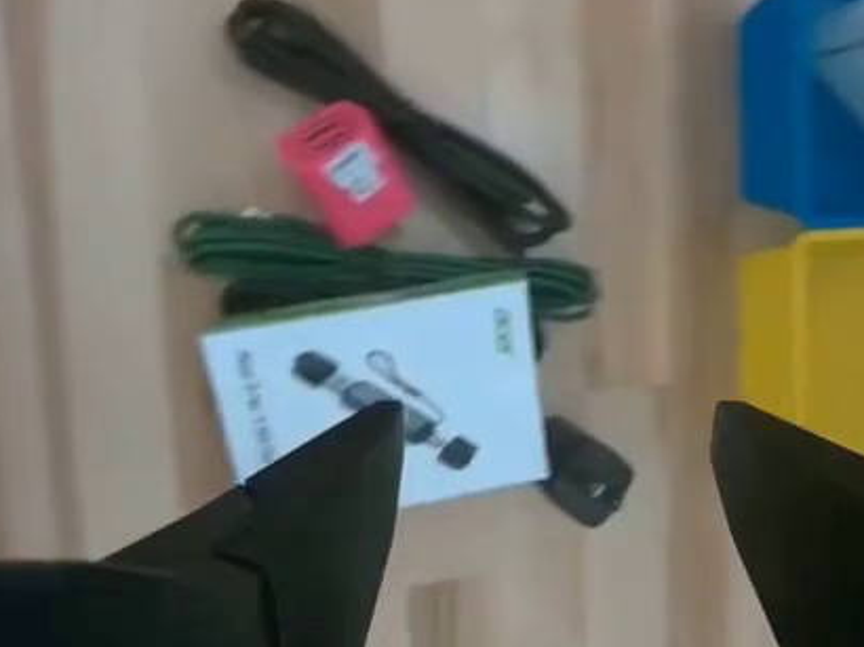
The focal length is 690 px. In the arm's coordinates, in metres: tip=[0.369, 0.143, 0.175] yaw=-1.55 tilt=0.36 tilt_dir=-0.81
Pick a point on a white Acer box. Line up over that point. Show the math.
White Acer box: at (424, 346)
Spot straight below the gripper: (417, 313)
Offset right in the picture ≈ 0.003 m
Offset up in the picture ≈ -0.012 m
Picture right, in the arm's axes = (cos(yaw), sin(yaw)) = (cos(-1.55), sin(-1.55)) = (0.021, -1.000)
Picture up, in the arm's axes = (-sin(yaw), cos(yaw)) = (1.000, 0.021)
Move = offset right × picture right + offset up × picture up = 0.003 × (0.021, -1.000) + (-0.012) × (1.000, 0.021) = (-0.012, -0.003) m
Target = tip + move = (0.369, 0.143) + (-0.012, -0.003) = (0.357, 0.140) m
Distance to move = √((-0.012)² + (-0.003)²) = 0.012 m
Lined up before moving (within 0.02 m)? 0.012 < 0.02, so yes
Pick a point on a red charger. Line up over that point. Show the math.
Red charger: at (336, 154)
Spot straight below the gripper: (417, 313)
Offset right in the picture ≈ -0.027 m
Offset up in the picture ≈ 0.056 m
Picture right, in the arm's axes = (cos(yaw), sin(yaw)) = (cos(-1.55), sin(-1.55)) = (0.021, -1.000)
Picture up, in the arm's axes = (-sin(yaw), cos(yaw)) = (1.000, 0.021)
Move = offset right × picture right + offset up × picture up = -0.027 × (0.021, -1.000) + 0.056 × (1.000, 0.021) = (0.055, 0.028) m
Target = tip + move = (0.369, 0.143) + (0.055, 0.028) = (0.424, 0.171) m
Distance to move = √(0.055² + 0.028²) = 0.062 m
Lined up before moving (within 0.02 m)? 0.062 ≥ 0.02, so no
